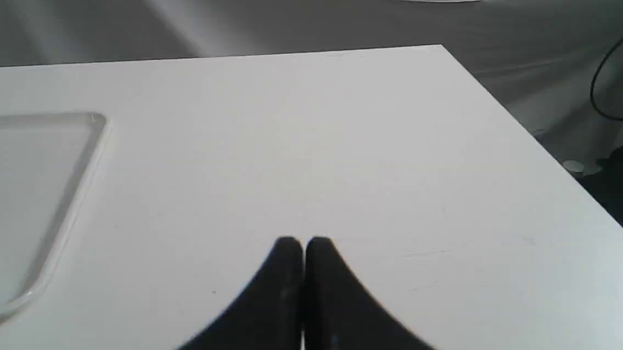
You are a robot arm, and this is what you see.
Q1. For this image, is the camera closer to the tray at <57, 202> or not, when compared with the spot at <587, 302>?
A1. no

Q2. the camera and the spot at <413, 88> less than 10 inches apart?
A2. no

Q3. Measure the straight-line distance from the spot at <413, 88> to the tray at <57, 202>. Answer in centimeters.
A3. As the crow flies, the spot at <413, 88> to the tray at <57, 202> is 41.4 centimeters.

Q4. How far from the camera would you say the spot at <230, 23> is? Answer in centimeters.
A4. The camera sees the spot at <230, 23> at a depth of 81.1 centimeters.

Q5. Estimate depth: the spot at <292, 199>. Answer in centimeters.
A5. In camera coordinates, the spot at <292, 199> has a depth of 41.4 centimeters.

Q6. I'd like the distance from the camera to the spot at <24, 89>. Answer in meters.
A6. Measured from the camera, the spot at <24, 89> is 0.548 meters away.

